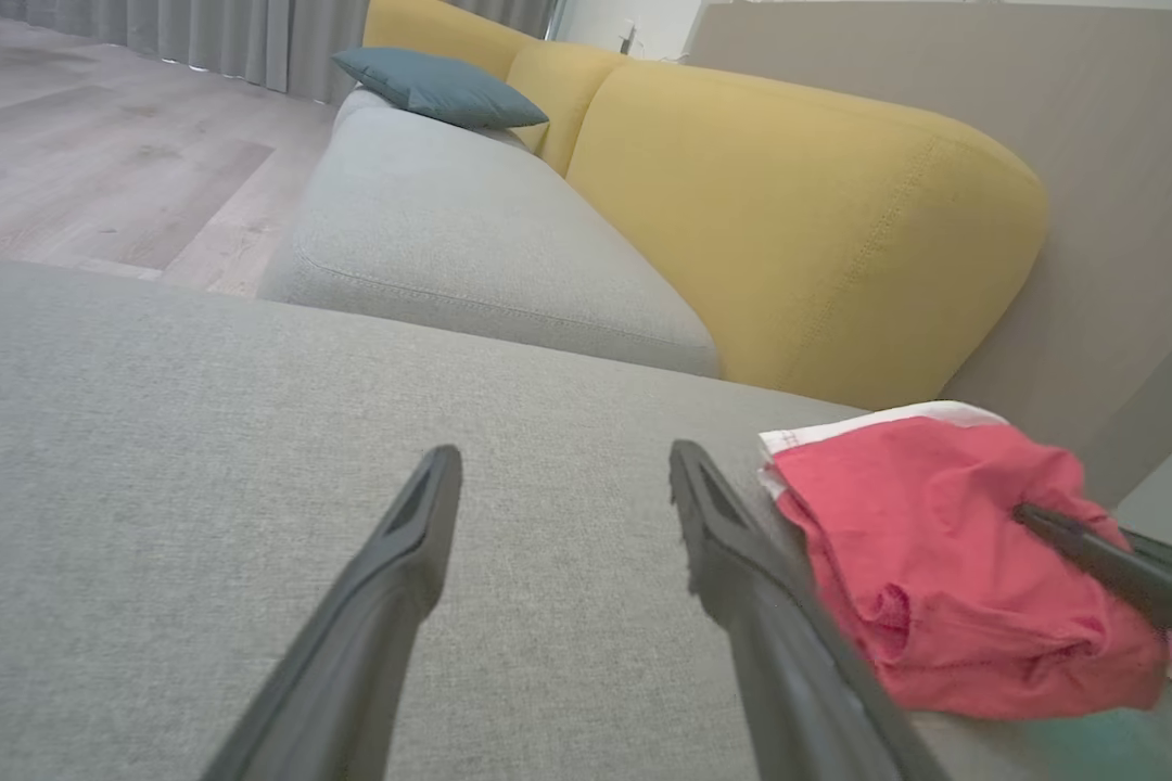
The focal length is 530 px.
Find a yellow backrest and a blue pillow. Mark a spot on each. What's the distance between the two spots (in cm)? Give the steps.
Yellow backrest: pixel (829, 213), depth ≈ 63.4 cm
Blue pillow: pixel (429, 85), depth ≈ 141.7 cm
Gap in the image plane ≈ 94.1 cm
Depth gap = 141.7 - 63.4 = 78.3 cm
Straight-line distance = sqrt(gap in the image plane^2 + depth gap^2) = sqrt(94.1^2 + 78.3^2) = 122.4 cm
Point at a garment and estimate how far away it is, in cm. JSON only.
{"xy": [998, 638], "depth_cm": 21.6}
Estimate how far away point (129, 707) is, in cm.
14.3
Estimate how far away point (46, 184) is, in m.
1.16
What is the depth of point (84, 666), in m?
0.15
